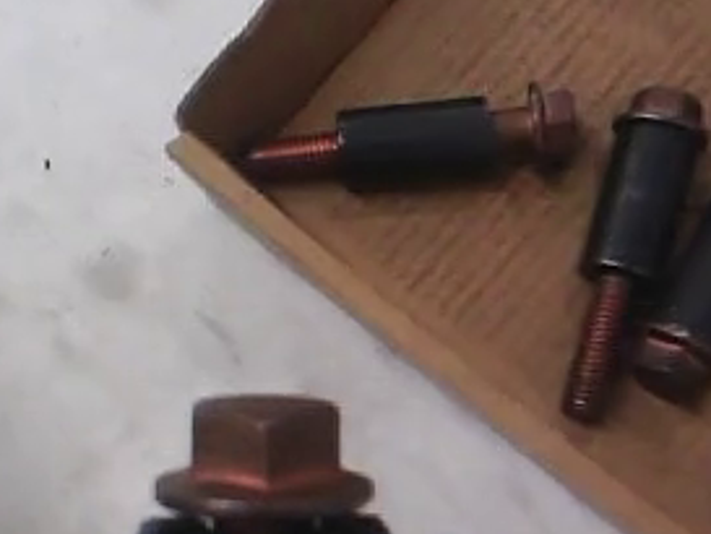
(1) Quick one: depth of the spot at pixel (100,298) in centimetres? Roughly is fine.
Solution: 30 cm
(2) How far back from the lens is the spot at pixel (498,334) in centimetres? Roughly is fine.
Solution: 28 cm
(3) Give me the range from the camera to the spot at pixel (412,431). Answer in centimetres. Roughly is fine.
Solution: 28 cm
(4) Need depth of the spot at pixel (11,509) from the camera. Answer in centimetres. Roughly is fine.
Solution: 29 cm
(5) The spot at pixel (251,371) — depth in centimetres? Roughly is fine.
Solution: 29 cm
